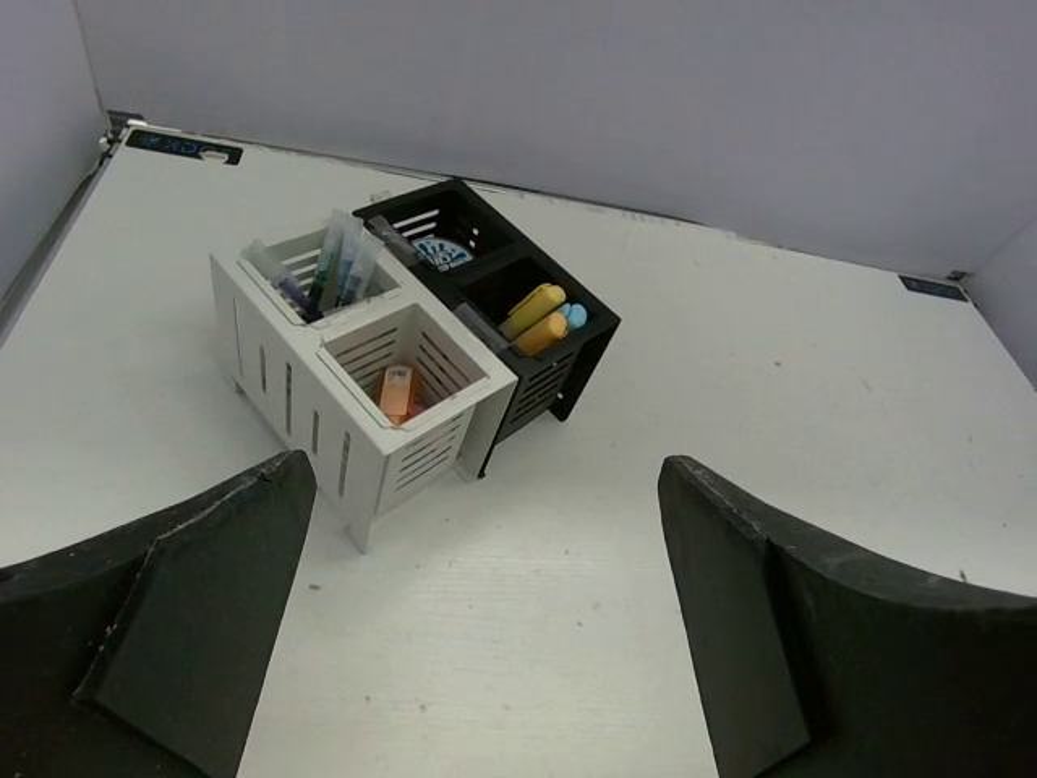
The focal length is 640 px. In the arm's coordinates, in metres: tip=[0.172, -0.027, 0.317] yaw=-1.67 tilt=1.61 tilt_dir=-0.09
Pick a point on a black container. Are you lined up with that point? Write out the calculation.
Black container: pixel (509, 266)
Where the gripper would land, going straight down: (353, 755)
Error right in the image ≈ 0.052 m
Error up in the image ≈ 0.304 m
Image right, in the arm's axes = (cos(yaw), sin(yaw)) = (cos(-1.67), sin(-1.67)) = (-0.099, -0.995)
Image up, in the arm's axes = (-sin(yaw), cos(yaw)) = (0.995, -0.099)
Move = error right × image right + error up × image up = 0.052 × (-0.099, -0.995) + 0.304 × (0.995, -0.099) = (0.297, -0.082) m
Target = tip + move = (0.172, -0.027) + (0.297, -0.082) = (0.469, -0.109) m
Distance to move = √(0.297² + (-0.082)²) = 0.308 m
Lined up (within 0.02 m)? 0.308 ≥ 0.02, so no
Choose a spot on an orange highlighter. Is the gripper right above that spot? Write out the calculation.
Orange highlighter: pixel (545, 299)
Where the gripper would land, going straight down: (353, 755)
Error right in the image ≈ 0.078 m
Error up in the image ≈ 0.274 m
Image right, in the arm's axes = (cos(yaw), sin(yaw)) = (cos(-1.67), sin(-1.67)) = (-0.099, -0.995)
Image up, in the arm's axes = (-sin(yaw), cos(yaw)) = (0.995, -0.099)
Move = error right × image right + error up × image up = 0.078 × (-0.099, -0.995) + 0.274 × (0.995, -0.099) = (0.265, -0.105) m
Target = tip + move = (0.172, -0.027) + (0.265, -0.105) = (0.437, -0.132) m
Distance to move = √(0.265² + (-0.105)²) = 0.285 m
Lined up (within 0.02 m)? 0.285 ≥ 0.02, so no
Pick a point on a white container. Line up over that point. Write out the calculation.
White container: pixel (311, 376)
Where the gripper would land, going straight down: (353, 755)
Error right in the image ≈ -0.065 m
Error up in the image ≈ 0.170 m
Image right, in the arm's axes = (cos(yaw), sin(yaw)) = (cos(-1.67), sin(-1.67)) = (-0.099, -0.995)
Image up, in the arm's axes = (-sin(yaw), cos(yaw)) = (0.995, -0.099)
Move = error right × image right + error up × image up = -0.065 × (-0.099, -0.995) + 0.170 × (0.995, -0.099) = (0.176, 0.048) m
Target = tip + move = (0.172, -0.027) + (0.176, 0.048) = (0.348, 0.021) m
Distance to move = √(0.176² + 0.048²) = 0.182 m
Already lined up (within 0.02 m)? 0.182 ≥ 0.02, so no
